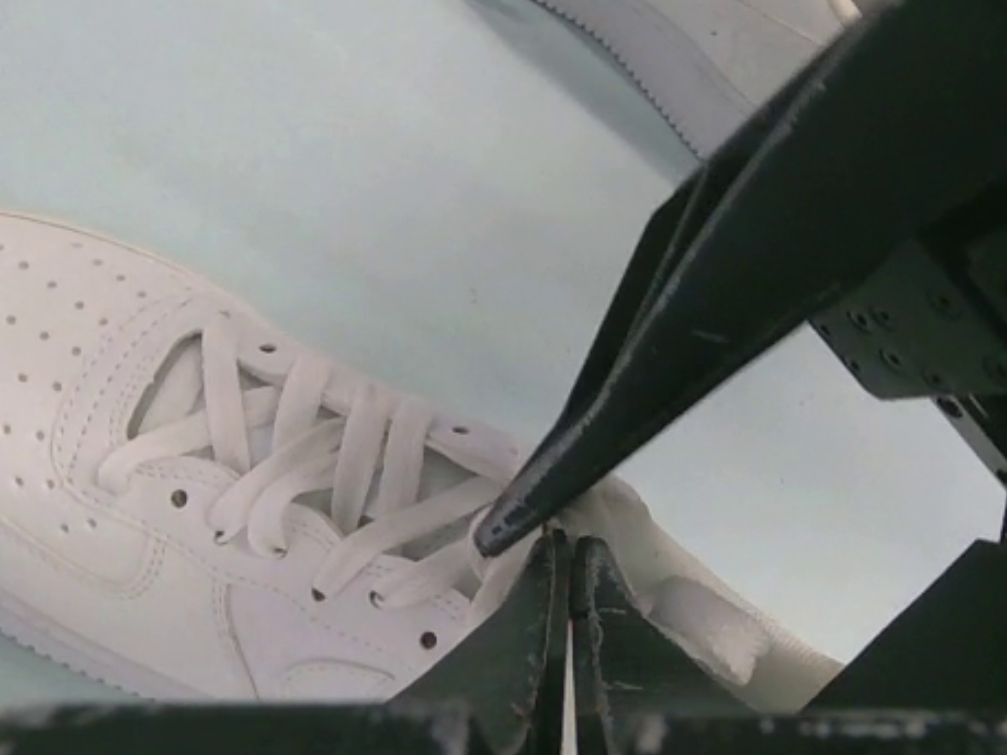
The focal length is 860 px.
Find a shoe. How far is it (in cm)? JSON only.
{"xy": [174, 497], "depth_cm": 19.0}
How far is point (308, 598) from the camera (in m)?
0.186
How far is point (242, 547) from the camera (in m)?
0.187
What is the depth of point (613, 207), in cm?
35.6
